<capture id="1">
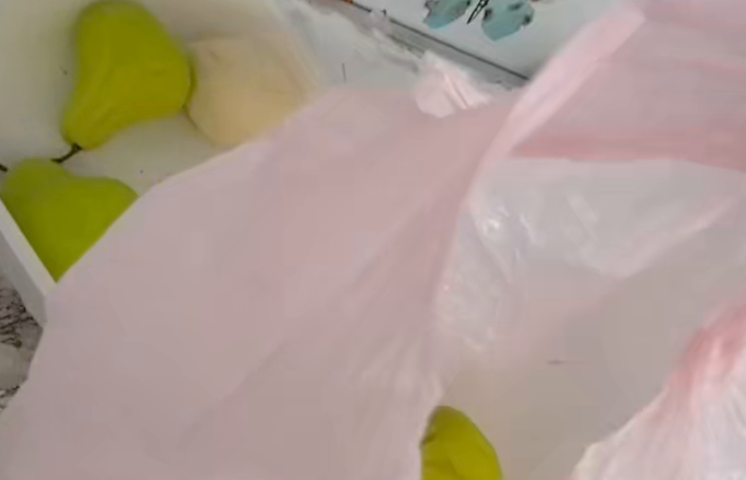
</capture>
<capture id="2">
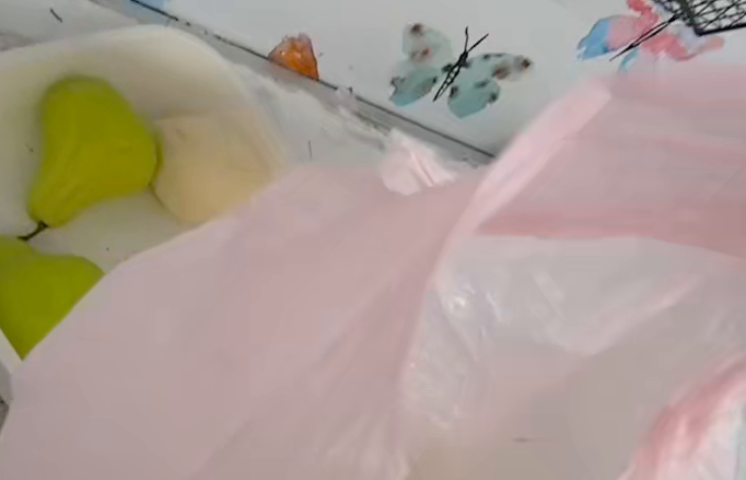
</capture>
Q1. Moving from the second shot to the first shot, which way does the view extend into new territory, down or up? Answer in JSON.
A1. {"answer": "down"}

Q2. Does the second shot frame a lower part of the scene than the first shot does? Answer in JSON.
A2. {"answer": "no"}

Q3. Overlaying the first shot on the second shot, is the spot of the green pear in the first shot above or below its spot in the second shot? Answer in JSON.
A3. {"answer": "above"}

